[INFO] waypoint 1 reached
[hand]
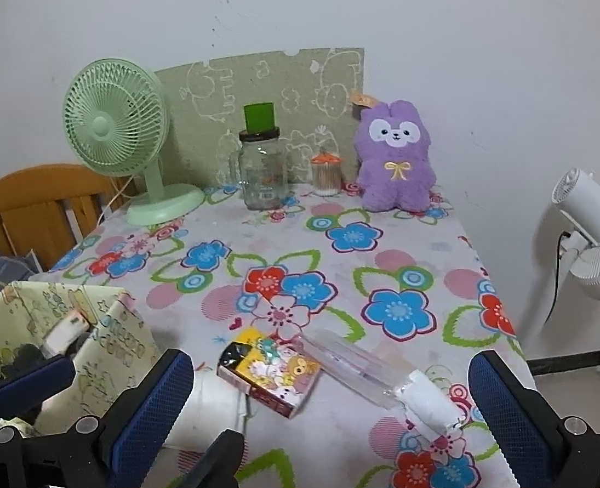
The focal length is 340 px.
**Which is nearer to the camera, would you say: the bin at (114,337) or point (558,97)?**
The bin at (114,337) sits closer.

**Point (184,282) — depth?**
Roughly 43.1 cm from the viewpoint.

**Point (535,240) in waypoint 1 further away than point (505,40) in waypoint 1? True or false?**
true

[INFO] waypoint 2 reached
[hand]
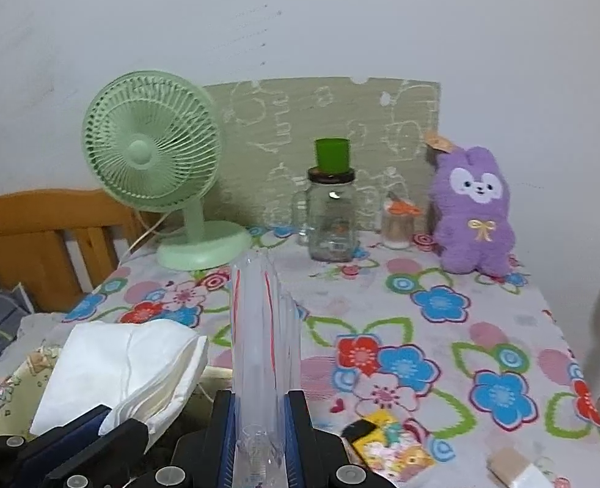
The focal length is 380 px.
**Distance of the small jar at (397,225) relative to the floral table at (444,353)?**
roughly 26.7 cm

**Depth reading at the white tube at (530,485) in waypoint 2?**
21.5 cm from the camera.

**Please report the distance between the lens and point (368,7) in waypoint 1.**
That's 51.9 cm.

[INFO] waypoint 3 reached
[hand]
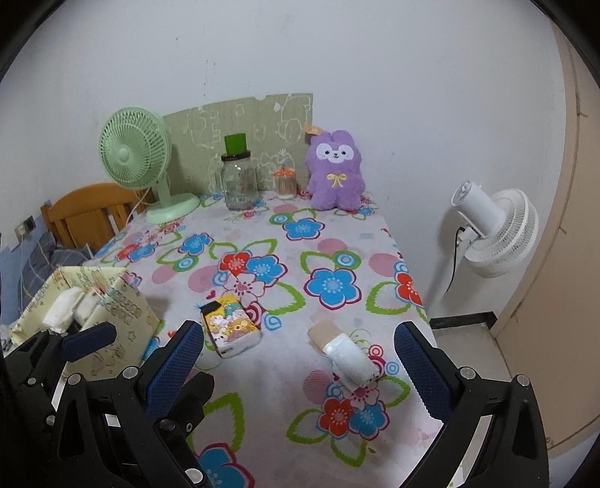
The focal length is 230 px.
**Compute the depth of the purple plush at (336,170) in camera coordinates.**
Around 49.7 cm.

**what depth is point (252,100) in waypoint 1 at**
Maybe 64.9 cm.

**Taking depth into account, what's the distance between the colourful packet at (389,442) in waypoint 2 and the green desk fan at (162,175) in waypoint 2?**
I'd say 42.7 cm.

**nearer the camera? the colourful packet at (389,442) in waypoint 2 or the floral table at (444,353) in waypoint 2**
Looks like the colourful packet.

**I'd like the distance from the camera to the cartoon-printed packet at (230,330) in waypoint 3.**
Somewhere near 23.8 cm.

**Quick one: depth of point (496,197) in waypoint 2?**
Its depth is about 54.2 cm.

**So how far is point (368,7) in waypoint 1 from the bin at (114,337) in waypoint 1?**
My estimate is 65.5 cm.

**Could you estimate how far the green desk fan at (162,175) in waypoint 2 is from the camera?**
It's 49.0 cm away.

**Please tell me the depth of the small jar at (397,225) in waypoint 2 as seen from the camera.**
Looks like 61.2 cm.

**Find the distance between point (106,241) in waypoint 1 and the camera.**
Maybe 56.7 cm.

